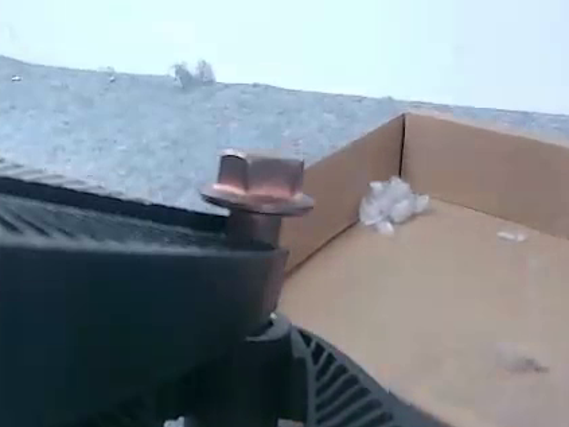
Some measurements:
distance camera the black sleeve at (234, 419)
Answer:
4.4 inches.
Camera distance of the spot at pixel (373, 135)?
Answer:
10.2 inches.
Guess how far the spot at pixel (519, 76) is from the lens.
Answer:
14.4 inches.
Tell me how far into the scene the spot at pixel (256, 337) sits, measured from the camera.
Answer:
4.4 inches.
